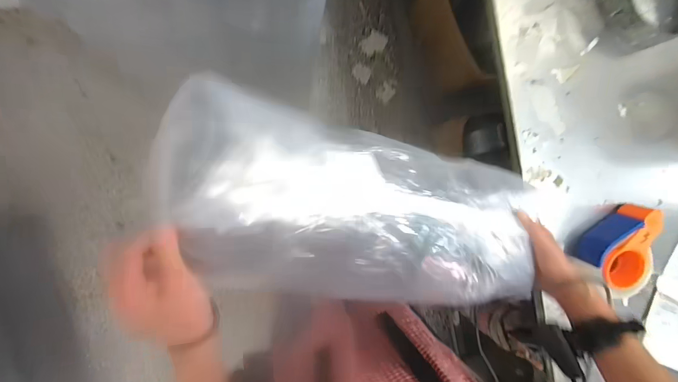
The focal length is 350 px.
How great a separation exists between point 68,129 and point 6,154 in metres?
0.194

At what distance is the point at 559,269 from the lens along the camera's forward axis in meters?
0.439

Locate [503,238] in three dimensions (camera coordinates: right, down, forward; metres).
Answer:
(0.206, 0.059, 0.434)

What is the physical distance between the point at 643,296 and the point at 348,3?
3.849 ft

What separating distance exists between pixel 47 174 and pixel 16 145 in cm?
12.9

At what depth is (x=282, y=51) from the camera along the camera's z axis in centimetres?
71.4

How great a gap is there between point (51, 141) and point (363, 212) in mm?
1415

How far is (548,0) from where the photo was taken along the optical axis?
0.626m

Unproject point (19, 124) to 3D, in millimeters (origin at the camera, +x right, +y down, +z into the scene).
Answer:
(-1101, -228, 1194)

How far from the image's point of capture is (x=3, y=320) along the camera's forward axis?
89.2cm

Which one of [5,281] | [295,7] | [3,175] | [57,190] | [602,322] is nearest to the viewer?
[602,322]

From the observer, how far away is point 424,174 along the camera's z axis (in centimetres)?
42.2

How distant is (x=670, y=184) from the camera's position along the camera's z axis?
824 millimetres

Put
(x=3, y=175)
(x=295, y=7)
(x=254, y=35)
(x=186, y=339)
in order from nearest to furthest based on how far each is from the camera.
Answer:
(x=186, y=339), (x=295, y=7), (x=254, y=35), (x=3, y=175)

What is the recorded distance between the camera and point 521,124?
64.6 cm

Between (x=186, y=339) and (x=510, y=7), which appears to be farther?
(x=510, y=7)

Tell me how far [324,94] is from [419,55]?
14.60 inches

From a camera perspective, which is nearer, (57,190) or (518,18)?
(518,18)

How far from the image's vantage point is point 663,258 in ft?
2.282

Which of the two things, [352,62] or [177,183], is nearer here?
[177,183]

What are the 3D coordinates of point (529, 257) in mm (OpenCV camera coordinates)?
(245, 86, 446)

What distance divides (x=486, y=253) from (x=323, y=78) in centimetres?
97.1

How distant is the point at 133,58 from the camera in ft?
2.224
